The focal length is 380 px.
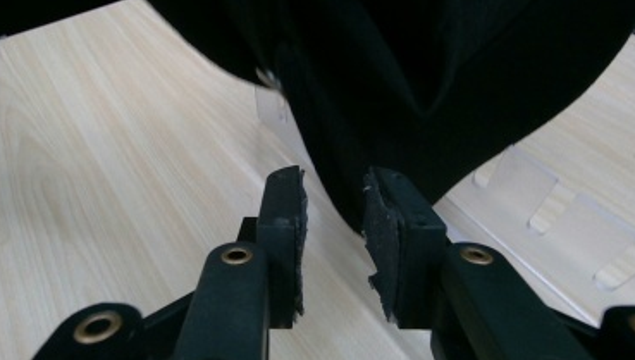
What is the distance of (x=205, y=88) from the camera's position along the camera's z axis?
313mm

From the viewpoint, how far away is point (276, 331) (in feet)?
0.66

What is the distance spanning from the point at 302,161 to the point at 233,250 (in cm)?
19.9

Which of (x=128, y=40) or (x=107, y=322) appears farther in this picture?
(x=128, y=40)

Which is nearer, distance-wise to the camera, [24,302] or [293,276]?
[293,276]

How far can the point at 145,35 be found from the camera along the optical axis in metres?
0.36

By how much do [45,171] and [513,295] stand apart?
0.977 feet

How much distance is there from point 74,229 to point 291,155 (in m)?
0.15

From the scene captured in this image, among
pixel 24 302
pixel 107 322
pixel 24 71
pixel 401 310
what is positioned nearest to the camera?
pixel 107 322

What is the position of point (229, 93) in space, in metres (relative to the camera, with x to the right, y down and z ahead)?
(-0.074, -0.072, 0.310)

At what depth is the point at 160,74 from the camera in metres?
0.32

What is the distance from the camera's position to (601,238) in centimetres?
18.4

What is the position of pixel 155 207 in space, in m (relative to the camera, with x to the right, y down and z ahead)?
(-0.107, 0.018, 0.243)

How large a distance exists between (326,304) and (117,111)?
223mm

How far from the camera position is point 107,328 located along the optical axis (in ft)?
0.20

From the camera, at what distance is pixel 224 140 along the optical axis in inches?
11.03

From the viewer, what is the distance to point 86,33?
354 mm

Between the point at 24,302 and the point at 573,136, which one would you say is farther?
the point at 573,136

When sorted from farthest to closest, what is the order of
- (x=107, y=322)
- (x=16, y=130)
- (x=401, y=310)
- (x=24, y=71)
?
(x=24, y=71) → (x=16, y=130) → (x=401, y=310) → (x=107, y=322)

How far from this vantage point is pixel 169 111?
0.30m

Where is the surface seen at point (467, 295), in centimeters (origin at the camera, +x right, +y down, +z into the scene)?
(2.4, 1.9, 6.3)

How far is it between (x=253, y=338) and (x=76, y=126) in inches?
11.72

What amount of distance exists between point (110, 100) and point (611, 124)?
408 millimetres
